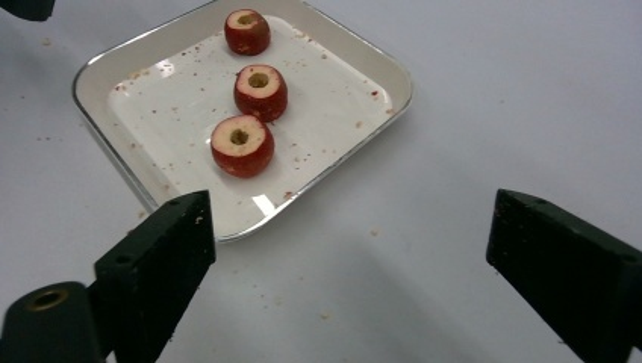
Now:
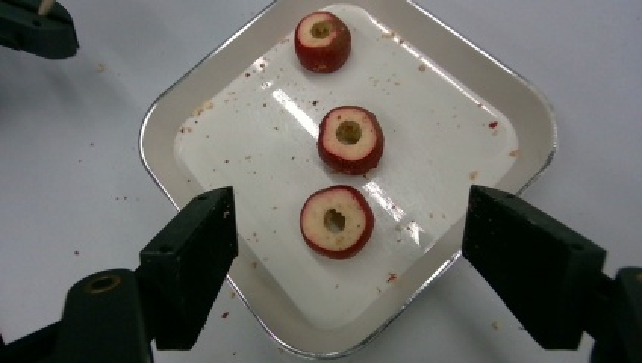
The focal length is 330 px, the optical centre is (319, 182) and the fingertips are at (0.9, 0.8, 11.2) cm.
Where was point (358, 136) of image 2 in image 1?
[265, 83]
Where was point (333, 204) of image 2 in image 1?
[240, 125]
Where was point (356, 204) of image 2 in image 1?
[259, 125]
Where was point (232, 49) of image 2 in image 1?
[172, 30]
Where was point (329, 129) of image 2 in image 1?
[243, 77]
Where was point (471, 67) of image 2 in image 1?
[357, 54]
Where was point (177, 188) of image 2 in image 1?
[105, 129]
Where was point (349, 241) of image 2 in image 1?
[249, 149]
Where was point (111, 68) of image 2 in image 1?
[60, 43]
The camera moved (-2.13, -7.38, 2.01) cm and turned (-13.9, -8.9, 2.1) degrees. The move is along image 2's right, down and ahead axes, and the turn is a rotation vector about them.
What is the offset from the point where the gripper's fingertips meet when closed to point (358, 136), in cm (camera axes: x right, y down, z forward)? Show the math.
Same point in image 1: (265, 83)
Lens distortion: small
Without the rotation = (265, 83) rotated by (13.9, 8.9, -2.1) degrees = (308, -10)
Parallax in y = -10 - 136 = -146 px
Pixels from centre = -10 - 182 = -192 px
Depth = (focal length * move down - pixels from centre * move ahead) / parallax = (330 * (-7.38) - (-192) * 2.01) / (-146) = (-2435.4 - (-385.92)) / (-146) = -2049.48 / (-146) = 14.0 cm
Right of the camera = (x - centre x) * depth / focal length = (358 - 319) * 14.0 / 330 = 1.7 cm
Down from the camera = (y - centre y) * depth / focal length = (136 - 182) * 14.0 / 330 = -2.0 cm
From the fingertips = (right, down, depth) - fingertips = (1.7, -2.0, 14.0) - (0.9, 0.8, 11.2) = (0.8, -2.8, 2.8) cm
Would the fingertips close on that exact spot? no
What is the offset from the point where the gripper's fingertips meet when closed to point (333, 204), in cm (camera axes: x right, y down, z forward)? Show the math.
Same point in image 1: (240, 125)
Lens distortion: small
Without the rotation = (240, 125) rotated by (13.9, 8.9, -2.1) degrees = (285, 42)
Parallax in y = 42 - 204 = -162 px
Pixels from centre = 42 - 182 = -140 px
Depth = (focal length * move down - pixels from centre * move ahead) / parallax = (330 * (-7.38) - (-140) * 2.01) / (-162) = (-2435.4 - (-281.4)) / (-162) = -2154 / (-162) = 13.3 cm
Right of the camera = (x - centre x) * depth / focal length = (333 - 319) * 13.3 / 330 = 0.6 cm
Down from the camera = (y - centre y) * depth / focal length = (204 - 182) * 13.3 / 330 = 0.9 cm
From the fingertips = (right, down, depth) - fingertips = (0.6, 0.9, 13.3) - (0.9, 0.8, 11.2) = (-0.3, 0.1, 2.1) cm
Would the fingertips close on that exact spot? no
